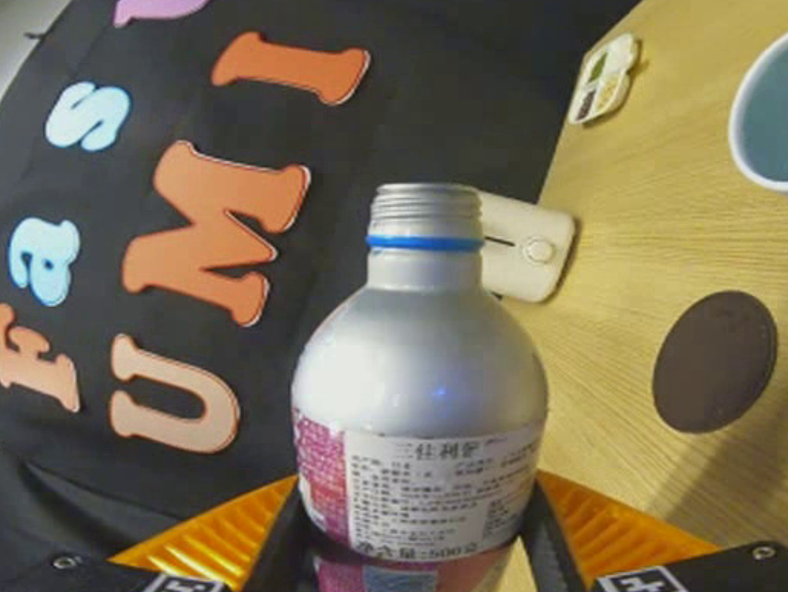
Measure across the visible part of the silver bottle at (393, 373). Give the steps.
Physical size ≈ 5.8 cm
Opposite edges: (296, 373), (545, 373)
Size in the image = 545 - 296 = 249 px
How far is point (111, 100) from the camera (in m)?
0.897
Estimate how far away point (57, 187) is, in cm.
92.4
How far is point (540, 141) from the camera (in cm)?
90.7
